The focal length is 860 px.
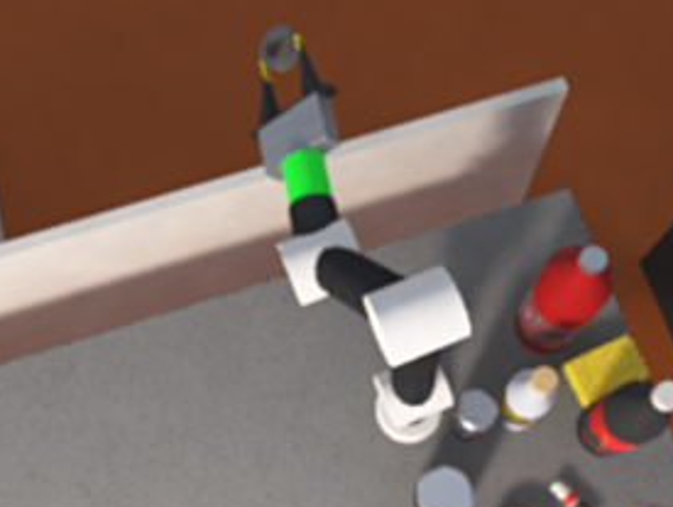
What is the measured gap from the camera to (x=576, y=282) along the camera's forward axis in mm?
996

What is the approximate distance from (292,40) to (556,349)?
0.562m

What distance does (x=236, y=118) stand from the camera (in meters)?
2.204

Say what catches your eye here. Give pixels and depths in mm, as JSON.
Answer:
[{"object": "bottle", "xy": [627, 417], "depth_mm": 1001}, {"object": "can", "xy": [444, 495], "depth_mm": 1082}]

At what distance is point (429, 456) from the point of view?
120.6 centimetres

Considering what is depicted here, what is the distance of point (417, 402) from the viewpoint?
3.352 ft

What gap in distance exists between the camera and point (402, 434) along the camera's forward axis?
3.885ft

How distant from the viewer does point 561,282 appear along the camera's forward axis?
39.85 inches

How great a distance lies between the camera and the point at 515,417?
1.127 metres

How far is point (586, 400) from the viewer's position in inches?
46.63

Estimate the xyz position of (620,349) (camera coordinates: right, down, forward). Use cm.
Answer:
(40.5, 13.6, 120.4)

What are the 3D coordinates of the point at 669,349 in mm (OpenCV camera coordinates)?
(775, 223, 1957)

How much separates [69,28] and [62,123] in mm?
275

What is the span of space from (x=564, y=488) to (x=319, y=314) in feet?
1.405
